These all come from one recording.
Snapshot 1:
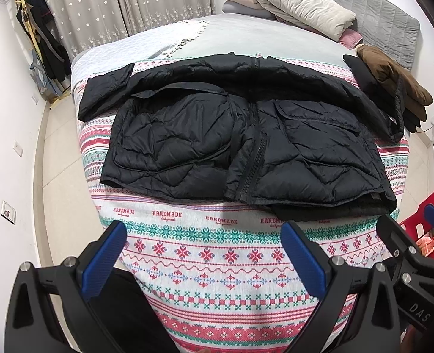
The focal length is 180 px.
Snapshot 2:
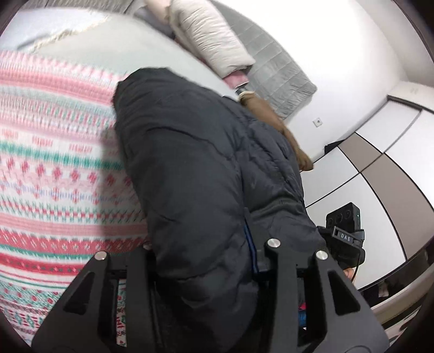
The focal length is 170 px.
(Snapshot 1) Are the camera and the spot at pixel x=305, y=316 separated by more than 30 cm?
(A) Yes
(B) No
(B)

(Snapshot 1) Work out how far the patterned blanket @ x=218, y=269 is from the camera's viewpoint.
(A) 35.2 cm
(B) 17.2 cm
(B)

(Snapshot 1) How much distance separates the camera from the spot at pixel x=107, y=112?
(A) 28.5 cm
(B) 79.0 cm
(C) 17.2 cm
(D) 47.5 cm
(A)

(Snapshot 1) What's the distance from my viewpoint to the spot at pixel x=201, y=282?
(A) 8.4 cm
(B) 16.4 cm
(B)

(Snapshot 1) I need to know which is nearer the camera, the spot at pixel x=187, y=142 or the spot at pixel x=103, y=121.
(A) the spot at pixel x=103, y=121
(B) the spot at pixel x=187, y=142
(B)

